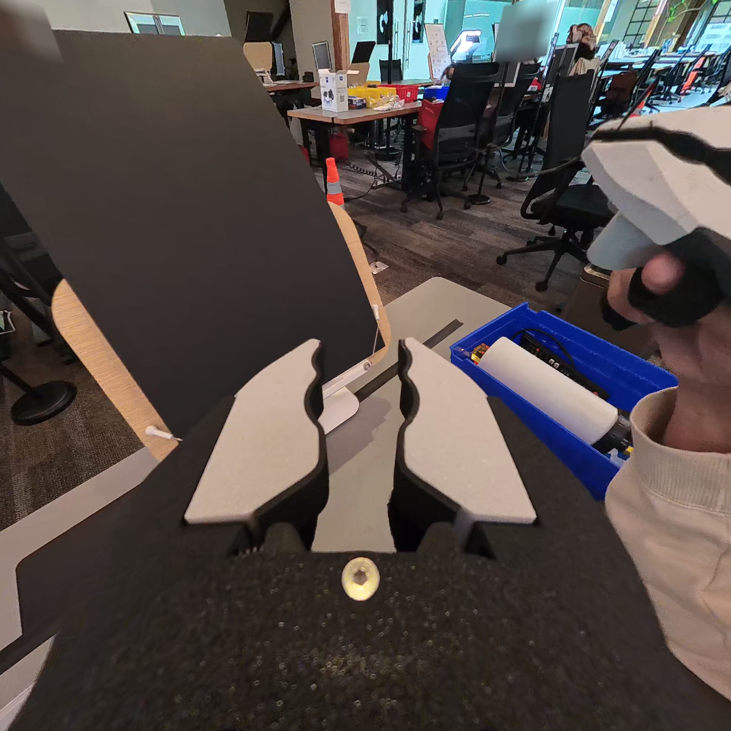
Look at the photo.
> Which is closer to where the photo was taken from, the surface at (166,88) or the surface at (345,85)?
surface at (166,88)
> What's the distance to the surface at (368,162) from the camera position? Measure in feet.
14.1
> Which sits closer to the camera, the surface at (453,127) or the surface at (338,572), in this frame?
surface at (338,572)
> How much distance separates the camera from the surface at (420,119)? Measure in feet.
8.4
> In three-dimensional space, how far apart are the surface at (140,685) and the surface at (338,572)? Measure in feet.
0.1
